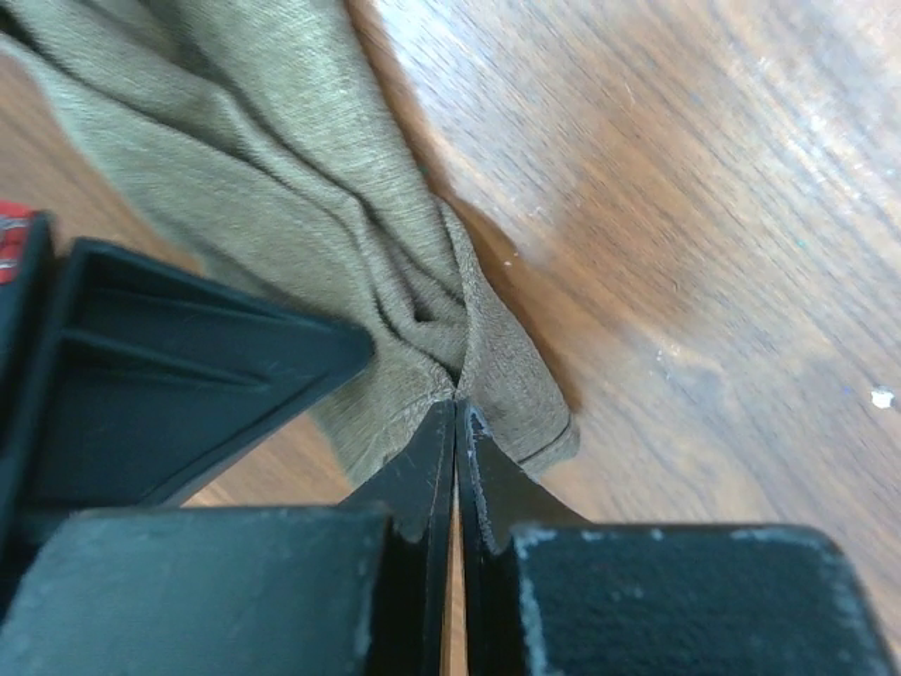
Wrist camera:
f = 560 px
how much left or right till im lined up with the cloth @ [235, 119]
Should be 6.3 centimetres to the left.

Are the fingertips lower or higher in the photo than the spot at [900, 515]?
In the photo, the fingertips appear higher than the spot at [900, 515].

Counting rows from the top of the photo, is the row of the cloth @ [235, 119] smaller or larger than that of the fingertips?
The row number is smaller for the cloth @ [235, 119].

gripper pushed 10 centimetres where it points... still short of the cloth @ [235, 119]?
nope

